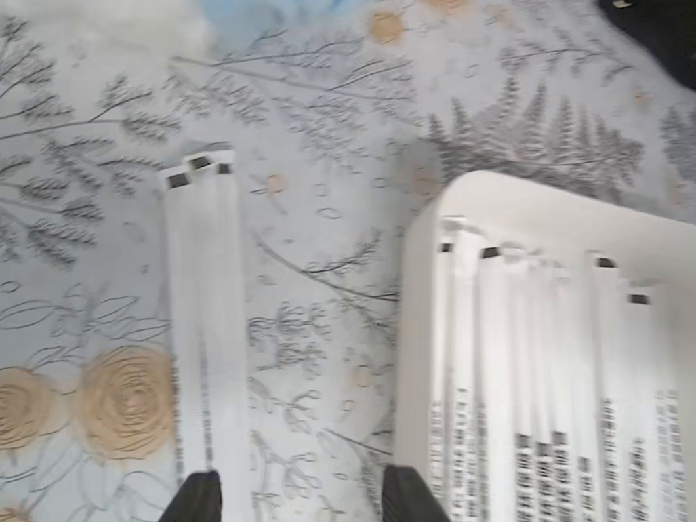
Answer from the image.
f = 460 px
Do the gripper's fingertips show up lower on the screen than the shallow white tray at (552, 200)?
yes
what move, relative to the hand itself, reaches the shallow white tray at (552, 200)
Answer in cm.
11.9 to the right; 0.3 up; 13.3 forward
